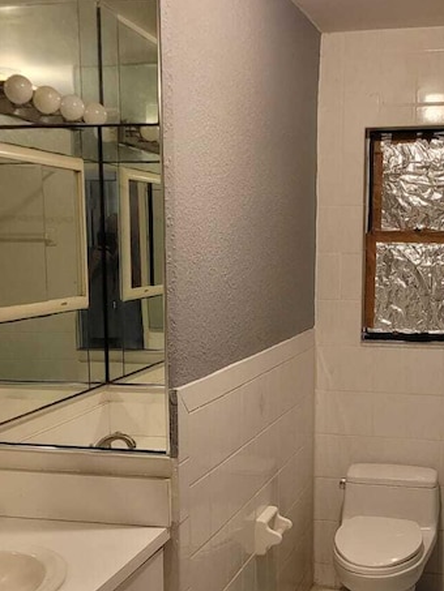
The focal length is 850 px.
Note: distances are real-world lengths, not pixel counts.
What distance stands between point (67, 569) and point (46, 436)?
596 millimetres

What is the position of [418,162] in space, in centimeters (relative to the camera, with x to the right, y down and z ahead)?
(80, -54, 346)

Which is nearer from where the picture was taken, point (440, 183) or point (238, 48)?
point (238, 48)

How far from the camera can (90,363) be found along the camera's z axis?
259 cm

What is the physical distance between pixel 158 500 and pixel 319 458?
161 centimetres

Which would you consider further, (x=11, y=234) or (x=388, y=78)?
(x=388, y=78)

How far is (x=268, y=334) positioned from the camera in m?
2.94

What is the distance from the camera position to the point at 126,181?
253 cm

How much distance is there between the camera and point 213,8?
7.89ft

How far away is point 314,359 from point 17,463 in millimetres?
1625

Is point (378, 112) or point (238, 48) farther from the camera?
point (378, 112)

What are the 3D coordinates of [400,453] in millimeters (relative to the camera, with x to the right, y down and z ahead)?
(762, 673, 3543)

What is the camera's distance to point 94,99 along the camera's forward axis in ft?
8.45

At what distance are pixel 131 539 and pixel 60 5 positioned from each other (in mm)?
1488

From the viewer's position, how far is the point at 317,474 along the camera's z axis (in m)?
3.66

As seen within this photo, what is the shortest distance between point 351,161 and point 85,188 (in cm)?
137

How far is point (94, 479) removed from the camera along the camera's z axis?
2.22 m

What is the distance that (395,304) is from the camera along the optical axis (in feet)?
11.6

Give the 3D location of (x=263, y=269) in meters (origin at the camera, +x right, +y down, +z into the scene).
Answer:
(0.14, -0.08, 2.87)

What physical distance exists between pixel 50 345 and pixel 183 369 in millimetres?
514

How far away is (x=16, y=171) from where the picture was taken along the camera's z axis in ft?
8.01
